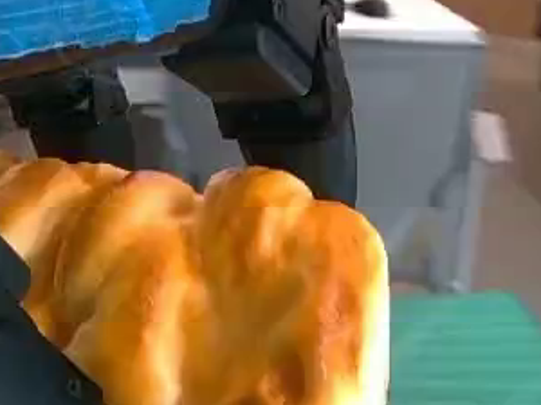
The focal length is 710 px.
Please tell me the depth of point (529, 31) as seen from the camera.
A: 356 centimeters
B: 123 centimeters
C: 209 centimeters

A

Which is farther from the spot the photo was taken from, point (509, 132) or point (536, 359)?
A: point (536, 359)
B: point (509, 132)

B

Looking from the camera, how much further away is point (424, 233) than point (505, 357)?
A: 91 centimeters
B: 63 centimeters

B

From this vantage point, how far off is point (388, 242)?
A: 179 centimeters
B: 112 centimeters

B

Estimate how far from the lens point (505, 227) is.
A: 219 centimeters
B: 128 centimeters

A

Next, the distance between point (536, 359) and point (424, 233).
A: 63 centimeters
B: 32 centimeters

A

